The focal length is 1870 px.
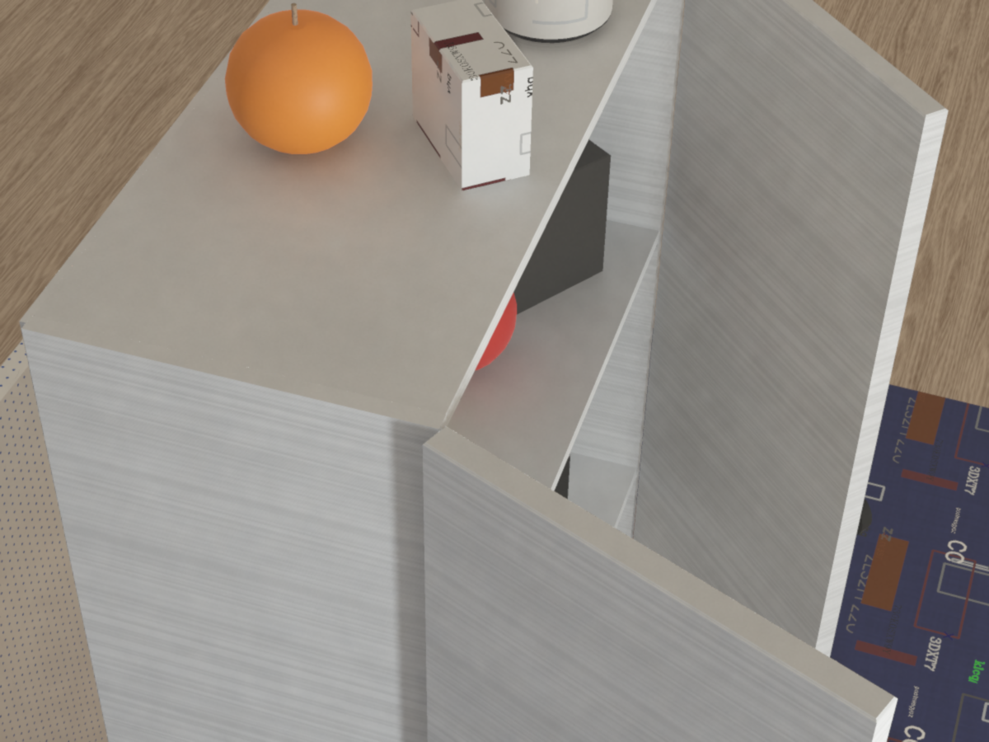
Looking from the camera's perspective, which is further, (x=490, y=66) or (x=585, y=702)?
(x=490, y=66)

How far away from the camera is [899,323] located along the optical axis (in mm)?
1007

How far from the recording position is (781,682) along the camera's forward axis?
2.188 ft

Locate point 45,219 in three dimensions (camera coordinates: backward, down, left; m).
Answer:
(-3.154, -0.256, 0.758)

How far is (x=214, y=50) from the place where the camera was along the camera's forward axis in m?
3.538

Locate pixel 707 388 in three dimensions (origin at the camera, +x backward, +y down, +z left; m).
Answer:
(-1.204, 0.011, -0.137)

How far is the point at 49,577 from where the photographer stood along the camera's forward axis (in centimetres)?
159.3

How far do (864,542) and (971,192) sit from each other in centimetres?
179.8

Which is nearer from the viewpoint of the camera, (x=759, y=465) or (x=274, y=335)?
(x=274, y=335)

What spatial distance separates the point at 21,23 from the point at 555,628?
309.8 centimetres

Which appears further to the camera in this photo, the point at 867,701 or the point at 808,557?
the point at 808,557

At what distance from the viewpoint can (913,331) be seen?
2977 mm

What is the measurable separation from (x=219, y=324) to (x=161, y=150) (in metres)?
0.130

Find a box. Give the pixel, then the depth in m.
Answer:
[471,92], 0.823 m

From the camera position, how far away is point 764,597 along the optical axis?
48.31 inches

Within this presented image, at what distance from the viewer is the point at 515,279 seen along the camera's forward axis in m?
0.819

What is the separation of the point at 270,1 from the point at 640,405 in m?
0.440

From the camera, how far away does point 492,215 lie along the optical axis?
84.6cm
